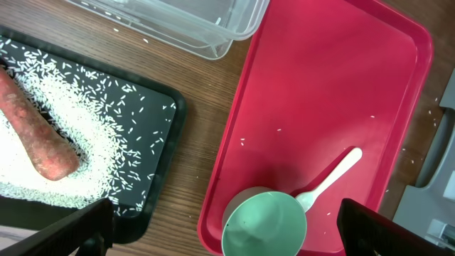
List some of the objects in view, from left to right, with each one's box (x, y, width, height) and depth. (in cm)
black tray: [0, 26, 187, 217]; 24.6 cm
reddish-brown sweet potato: [0, 68, 79, 113]; 23.0 cm
clear plastic container: [66, 0, 203, 60]; 19.2 cm
red tray: [198, 0, 235, 255]; 33.7 cm
green cup: [222, 187, 85, 69]; 34.5 cm
white plastic spoon: [296, 148, 67, 64]; 35.2 cm

